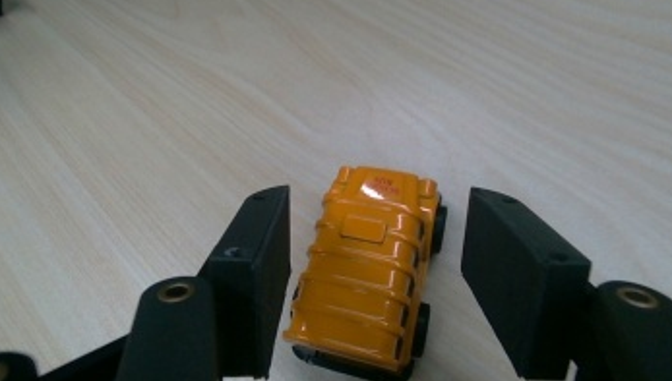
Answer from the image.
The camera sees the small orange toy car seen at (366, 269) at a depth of 0.111 m.
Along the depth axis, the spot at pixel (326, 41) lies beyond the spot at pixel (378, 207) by 0.082 m.
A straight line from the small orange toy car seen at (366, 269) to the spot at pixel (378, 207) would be 0.017 m long.
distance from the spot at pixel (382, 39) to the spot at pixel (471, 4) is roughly 0.044 m
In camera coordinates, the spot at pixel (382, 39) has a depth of 0.189 m.
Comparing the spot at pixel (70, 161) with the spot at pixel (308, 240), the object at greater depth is the spot at pixel (70, 161).
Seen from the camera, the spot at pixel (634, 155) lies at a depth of 0.150 m.
